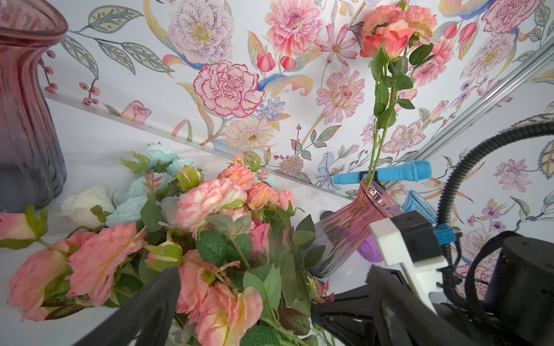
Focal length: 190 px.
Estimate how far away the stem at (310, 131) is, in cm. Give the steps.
True size ≈ 10.8 cm
Edge pixels: (301, 144), (323, 114)
Size in pixels = √((323 - 301)² + (144 - 114)²) = 37 px
Distance from the camera = focal length × true size / size in pixels = 190 × 10.8 / 37 = 55.5 cm
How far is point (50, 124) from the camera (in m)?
0.21
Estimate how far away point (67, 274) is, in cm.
19.0
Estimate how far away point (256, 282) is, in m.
0.20
